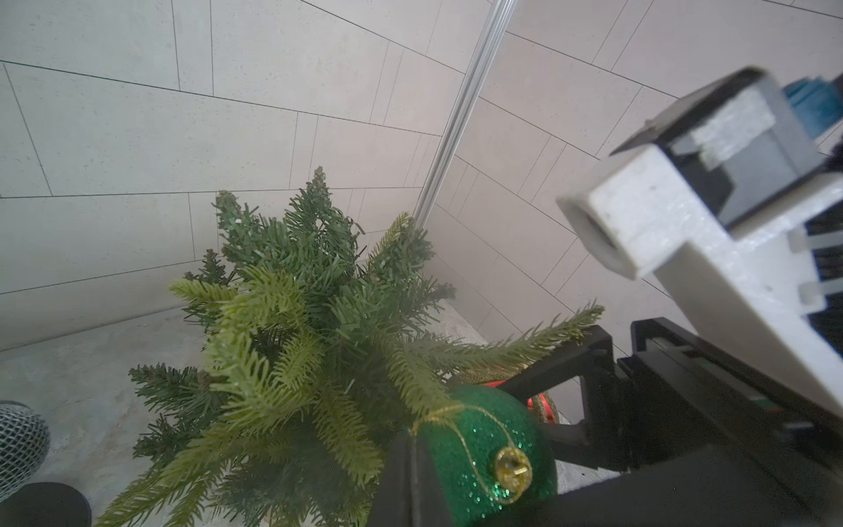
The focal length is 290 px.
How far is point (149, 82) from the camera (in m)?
0.342
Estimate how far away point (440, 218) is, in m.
0.835
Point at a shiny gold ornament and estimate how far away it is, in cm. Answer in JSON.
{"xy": [513, 469], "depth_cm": 9.6}
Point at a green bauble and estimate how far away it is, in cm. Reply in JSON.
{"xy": [478, 498], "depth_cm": 9.5}
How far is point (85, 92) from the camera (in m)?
0.315
